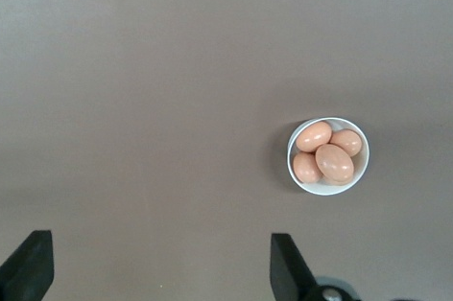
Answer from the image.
I need to line up with the bowl seen at column 320, row 188. How far sideways?
1) right: 20.6 cm 2) left: 20.6 cm
=> 1
What is the Euclidean distance from the gripper fingertips to the brown egg seen at column 316, row 135?
1) 41.9 cm 2) 193.6 cm 3) 90.0 cm
=> 1
how far forward must the claw go to be level with the bowl seen at column 320, row 188
1) 36.8 cm 2) 75.5 cm
=> 1
